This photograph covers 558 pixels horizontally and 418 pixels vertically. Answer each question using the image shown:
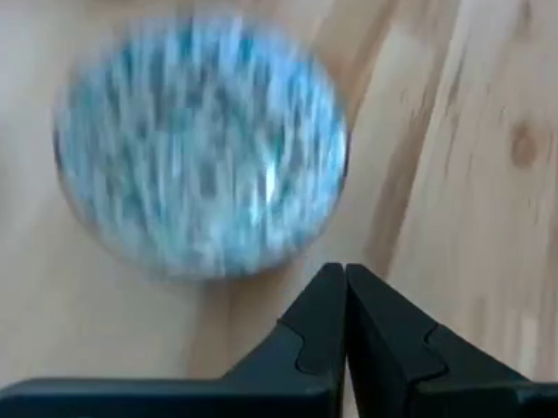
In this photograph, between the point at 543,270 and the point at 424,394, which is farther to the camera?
the point at 543,270

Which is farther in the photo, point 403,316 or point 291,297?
point 291,297

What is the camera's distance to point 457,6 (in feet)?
1.056

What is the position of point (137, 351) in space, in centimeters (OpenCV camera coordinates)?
(-6.2, 6.3, 20.8)

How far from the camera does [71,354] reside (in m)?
0.204

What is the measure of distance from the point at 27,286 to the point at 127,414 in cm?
20.4

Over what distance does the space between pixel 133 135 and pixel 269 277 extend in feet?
0.309

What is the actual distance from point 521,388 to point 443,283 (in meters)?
0.216

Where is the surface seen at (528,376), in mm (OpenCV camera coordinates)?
(128, 86, 227)

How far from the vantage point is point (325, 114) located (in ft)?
0.691

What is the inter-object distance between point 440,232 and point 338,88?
10.5 centimetres

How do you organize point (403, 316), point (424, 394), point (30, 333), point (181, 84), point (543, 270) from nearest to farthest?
1. point (424, 394)
2. point (403, 316)
3. point (30, 333)
4. point (181, 84)
5. point (543, 270)

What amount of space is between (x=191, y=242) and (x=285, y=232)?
0.146 feet

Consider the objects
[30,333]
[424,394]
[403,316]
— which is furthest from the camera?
[30,333]

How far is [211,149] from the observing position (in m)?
0.241

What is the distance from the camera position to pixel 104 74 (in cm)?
20.0

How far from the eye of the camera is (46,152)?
237mm

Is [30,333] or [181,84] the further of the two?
[181,84]

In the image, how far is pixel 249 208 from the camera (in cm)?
23.2

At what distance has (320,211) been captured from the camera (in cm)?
18.9

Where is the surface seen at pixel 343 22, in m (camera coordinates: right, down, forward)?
(0.043, -0.123, 0.300)

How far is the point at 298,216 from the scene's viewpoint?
20.2cm

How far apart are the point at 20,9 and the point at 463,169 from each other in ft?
0.889
